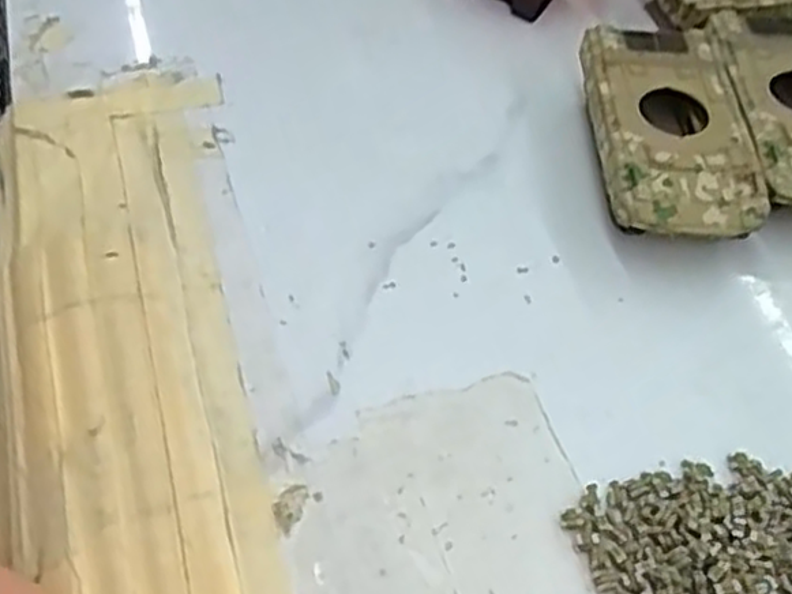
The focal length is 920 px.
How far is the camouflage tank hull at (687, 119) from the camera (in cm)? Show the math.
Opposite edges: (675, 32), (675, 236)
Real size ≈ 7.3 cm
Apparent size = 236 - 32 = 204 px
Distance = focal length × real size / apparent size = 920 × 7.3 / 204 = 32.9 cm
